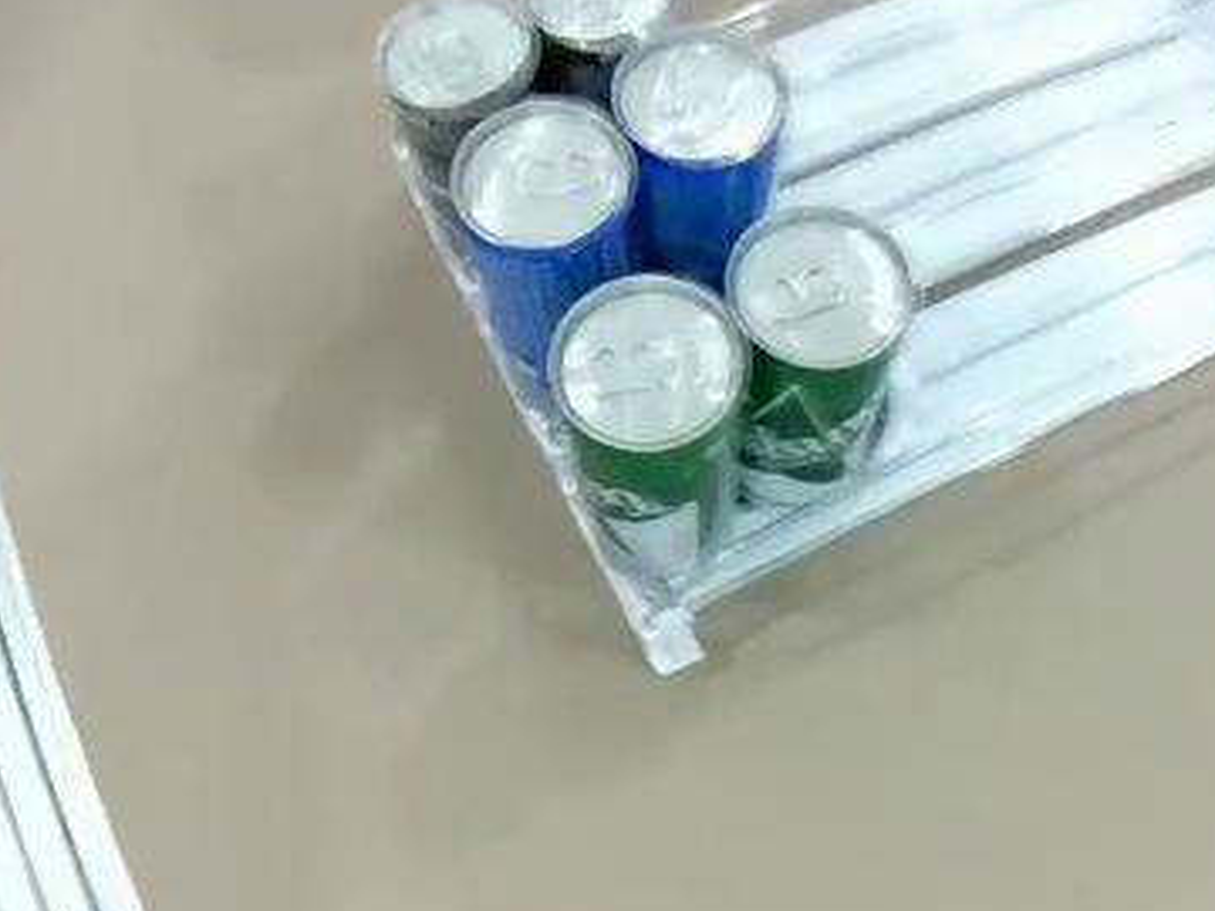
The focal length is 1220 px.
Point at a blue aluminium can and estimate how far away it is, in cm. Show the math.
Pixel: (545, 177)
Endpoints: (474, 256), (629, 209)
Size in the image = √((629 - 474)² + (256 - 209)²) = 162 px
Physical size ≈ 4.6 cm
Depth = focal length × physical size / size in the image = 1220 × 4.6 / 162 = 34.6 cm
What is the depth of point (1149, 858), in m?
0.428
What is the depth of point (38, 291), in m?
0.484
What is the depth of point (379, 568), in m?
0.454
